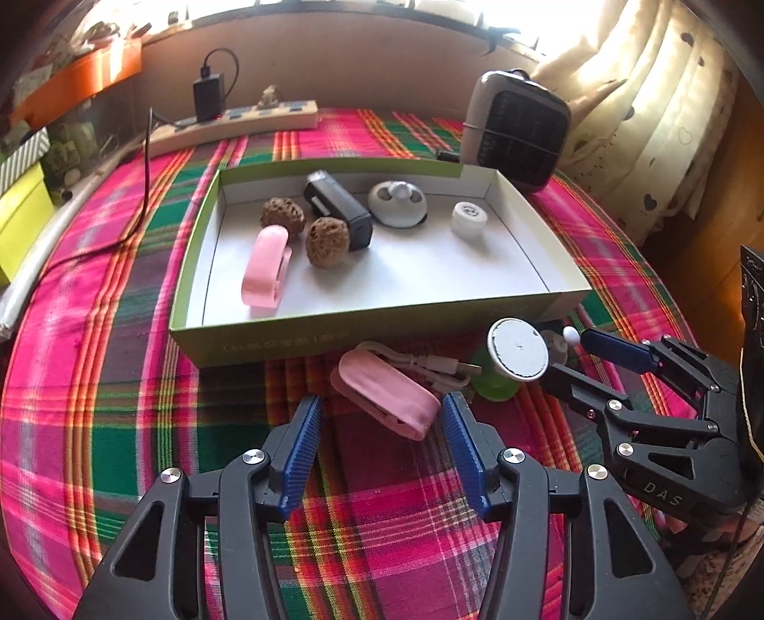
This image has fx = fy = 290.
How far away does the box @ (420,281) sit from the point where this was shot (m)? 0.182 m
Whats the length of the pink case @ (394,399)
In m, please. 0.045 m
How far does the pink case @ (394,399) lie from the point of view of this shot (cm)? 11.4 cm
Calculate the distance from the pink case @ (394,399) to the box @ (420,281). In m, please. 0.090 m
